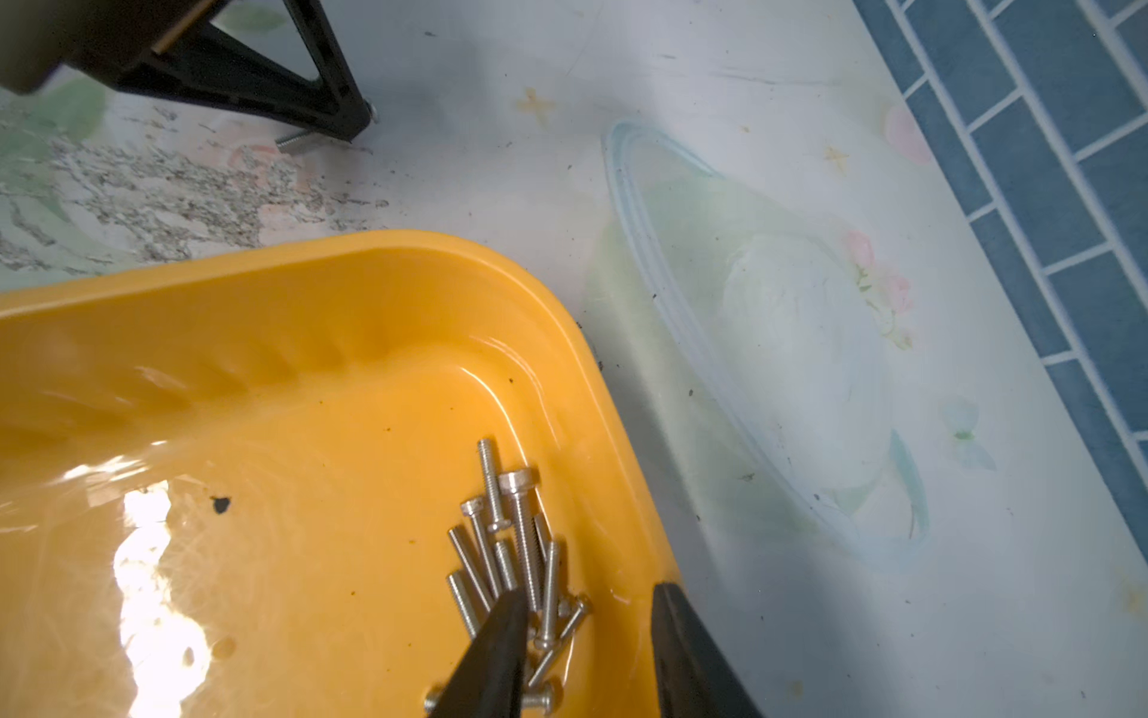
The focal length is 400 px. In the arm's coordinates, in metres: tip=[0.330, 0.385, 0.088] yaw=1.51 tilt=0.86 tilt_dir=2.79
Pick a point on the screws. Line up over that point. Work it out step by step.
Screws: pixel (523, 539)
Spot straight below the gripper: (527, 572)
Gap right in the picture ≈ -0.003 m
Gap up in the picture ≈ 0.011 m
Picture right, in the arm's axes = (cos(yaw), sin(yaw)) = (cos(1.51), sin(1.51)) = (0.061, 0.998)
Picture up, in the arm's axes = (-sin(yaw), cos(yaw)) = (-0.998, 0.061)
Move = gap right × picture right + gap up × picture up = -0.003 × (0.061, 0.998) + 0.011 × (-0.998, 0.061) = (-0.011, -0.002) m
New position = tip + move = (0.330, 0.385) + (-0.011, -0.002) = (0.319, 0.383) m
Length of the move = √((-0.011)² + (-0.002)²) = 0.011 m
Already lined up (within 0.02 m)? 0.011 < 0.02, so yes
